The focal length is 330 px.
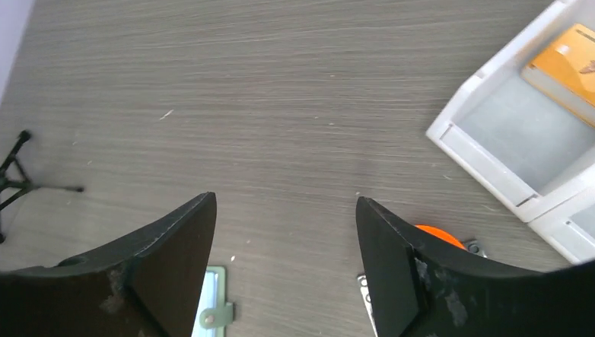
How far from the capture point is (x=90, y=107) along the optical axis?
0.550 metres

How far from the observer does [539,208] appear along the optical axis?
10.99 inches

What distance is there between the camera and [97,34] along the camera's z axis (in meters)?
0.584

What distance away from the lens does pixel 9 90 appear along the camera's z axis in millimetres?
637

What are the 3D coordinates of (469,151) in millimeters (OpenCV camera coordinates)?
(161, -16, 310)

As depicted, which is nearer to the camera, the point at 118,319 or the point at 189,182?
the point at 118,319

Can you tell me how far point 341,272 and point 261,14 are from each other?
369 millimetres

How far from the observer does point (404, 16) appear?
1.320ft

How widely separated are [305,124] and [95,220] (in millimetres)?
355

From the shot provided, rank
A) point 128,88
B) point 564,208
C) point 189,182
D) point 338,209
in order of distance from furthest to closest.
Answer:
1. point 128,88
2. point 189,182
3. point 338,209
4. point 564,208

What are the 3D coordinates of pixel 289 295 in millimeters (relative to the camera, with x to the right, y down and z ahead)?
(-9, 145, 376)

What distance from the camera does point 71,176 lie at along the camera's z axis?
1.738ft

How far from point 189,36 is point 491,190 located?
18.31 inches

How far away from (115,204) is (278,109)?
28.8 cm

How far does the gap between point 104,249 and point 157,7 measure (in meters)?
0.581

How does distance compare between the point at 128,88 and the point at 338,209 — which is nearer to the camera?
the point at 338,209

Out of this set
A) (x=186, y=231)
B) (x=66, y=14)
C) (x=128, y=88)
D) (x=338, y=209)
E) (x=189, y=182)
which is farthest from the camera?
(x=66, y=14)

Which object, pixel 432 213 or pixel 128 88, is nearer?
pixel 432 213

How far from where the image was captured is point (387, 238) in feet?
0.326

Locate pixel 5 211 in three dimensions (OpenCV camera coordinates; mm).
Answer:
(-516, 75, 564)

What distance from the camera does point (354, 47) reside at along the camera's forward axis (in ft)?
1.361

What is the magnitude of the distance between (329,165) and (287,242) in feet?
0.340

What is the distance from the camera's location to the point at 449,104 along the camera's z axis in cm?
30.5
